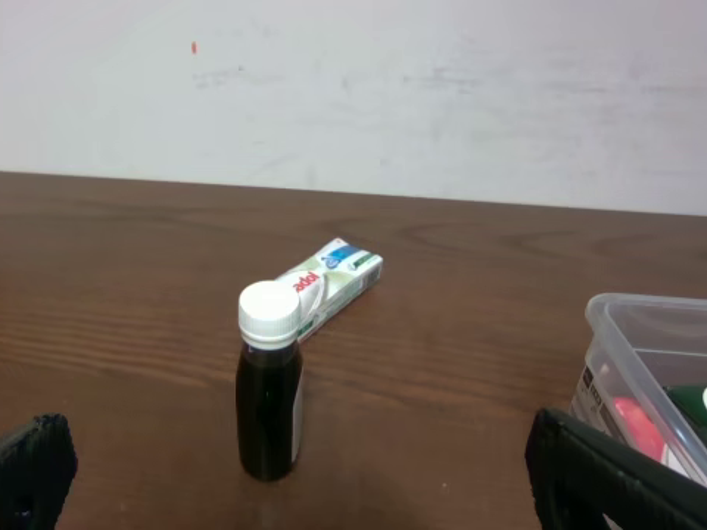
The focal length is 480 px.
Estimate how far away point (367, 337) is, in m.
0.38
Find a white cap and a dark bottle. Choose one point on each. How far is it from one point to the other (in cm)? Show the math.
White cap: at (271, 314), depth ≈ 22.6 cm
Dark bottle: at (271, 358), depth ≈ 23.4 cm
Offset in the image plane ≈ 2.2 cm
Depth offset = 23.4 − 22.6 = 0.8 cm
Total distance = √(offset in the image plane² + depth offset²) = √(2.2² + 0.8²) = 2.3 cm
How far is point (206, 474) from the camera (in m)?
0.27
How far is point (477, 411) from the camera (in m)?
0.32
